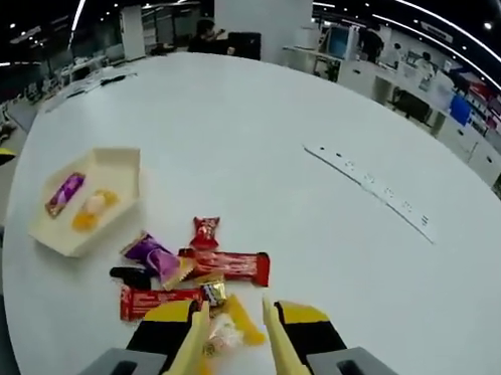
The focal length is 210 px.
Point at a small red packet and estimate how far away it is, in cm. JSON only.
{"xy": [235, 264], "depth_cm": 20.5}
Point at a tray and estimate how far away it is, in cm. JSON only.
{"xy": [111, 168], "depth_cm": 31.7}
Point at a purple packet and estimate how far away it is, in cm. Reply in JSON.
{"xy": [74, 181], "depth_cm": 27.8}
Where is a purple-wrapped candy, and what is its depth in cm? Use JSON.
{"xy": [146, 249], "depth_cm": 20.3}
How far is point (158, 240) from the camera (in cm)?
23.5
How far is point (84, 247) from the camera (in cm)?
19.9
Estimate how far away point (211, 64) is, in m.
0.88
